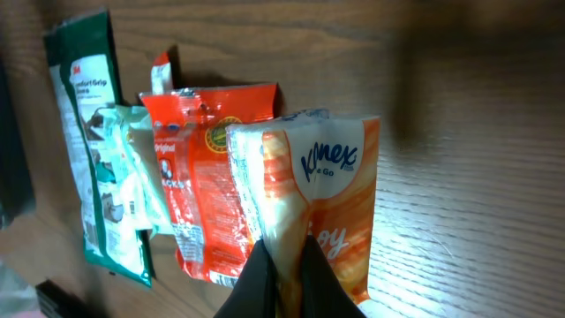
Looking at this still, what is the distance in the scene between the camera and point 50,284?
547 mm

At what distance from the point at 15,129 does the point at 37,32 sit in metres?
0.197

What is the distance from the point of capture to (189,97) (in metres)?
0.216

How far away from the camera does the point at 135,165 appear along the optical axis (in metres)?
0.261

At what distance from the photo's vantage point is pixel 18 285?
760mm

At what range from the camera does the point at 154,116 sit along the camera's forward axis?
234 mm

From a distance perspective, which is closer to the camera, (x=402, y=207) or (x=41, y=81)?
(x=402, y=207)

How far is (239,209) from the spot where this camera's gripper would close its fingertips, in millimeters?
106

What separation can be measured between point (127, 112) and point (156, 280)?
0.651 ft

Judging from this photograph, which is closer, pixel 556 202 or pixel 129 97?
pixel 556 202

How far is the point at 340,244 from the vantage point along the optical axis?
0.337 feet

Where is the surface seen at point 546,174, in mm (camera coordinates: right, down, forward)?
(123, 8, 130)

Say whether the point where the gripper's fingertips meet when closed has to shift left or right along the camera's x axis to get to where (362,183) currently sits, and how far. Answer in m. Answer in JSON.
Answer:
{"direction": "right", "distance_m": 0.030}

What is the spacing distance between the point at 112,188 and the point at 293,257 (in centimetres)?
29.6

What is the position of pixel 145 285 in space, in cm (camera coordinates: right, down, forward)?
(-16.7, 15.9, 35.2)

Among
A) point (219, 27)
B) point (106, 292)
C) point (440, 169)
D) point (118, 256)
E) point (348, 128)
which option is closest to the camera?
point (348, 128)

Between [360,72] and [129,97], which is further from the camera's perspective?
[129,97]

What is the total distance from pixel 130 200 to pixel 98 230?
112 mm

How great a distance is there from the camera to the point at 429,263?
16.7 cm

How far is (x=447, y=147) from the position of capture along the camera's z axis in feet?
0.489

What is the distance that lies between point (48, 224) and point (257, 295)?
585 mm

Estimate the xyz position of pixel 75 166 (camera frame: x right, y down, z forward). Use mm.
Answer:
(-261, 11, 362)

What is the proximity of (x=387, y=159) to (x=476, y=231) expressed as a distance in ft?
0.192

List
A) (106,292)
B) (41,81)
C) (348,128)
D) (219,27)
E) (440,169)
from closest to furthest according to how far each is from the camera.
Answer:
(348,128), (440,169), (219,27), (41,81), (106,292)

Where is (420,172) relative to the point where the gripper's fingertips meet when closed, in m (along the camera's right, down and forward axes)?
(0.079, -0.026, 0.064)

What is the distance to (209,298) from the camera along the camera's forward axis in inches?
11.34

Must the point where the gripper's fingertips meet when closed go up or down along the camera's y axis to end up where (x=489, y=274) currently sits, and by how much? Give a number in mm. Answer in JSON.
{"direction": "down", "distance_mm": 27}
